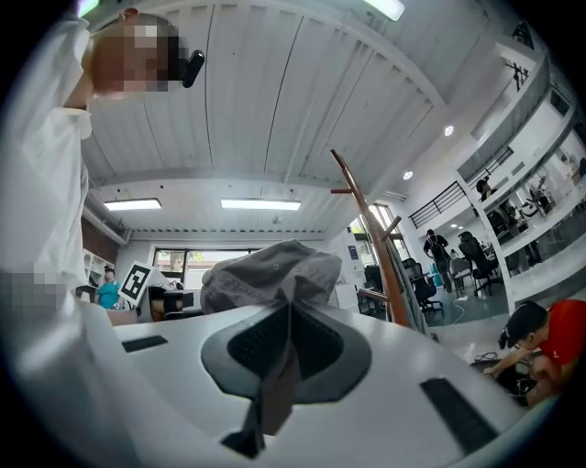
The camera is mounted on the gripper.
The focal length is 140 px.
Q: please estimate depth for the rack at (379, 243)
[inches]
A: 14.8 inches.
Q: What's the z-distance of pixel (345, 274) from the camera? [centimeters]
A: 358.6 centimeters.
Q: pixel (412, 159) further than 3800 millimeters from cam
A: No.
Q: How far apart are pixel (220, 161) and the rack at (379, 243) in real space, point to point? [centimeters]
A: 201.9 centimeters.
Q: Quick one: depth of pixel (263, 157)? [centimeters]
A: 170.6 centimeters.
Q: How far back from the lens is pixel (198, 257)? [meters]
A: 3.313 meters.
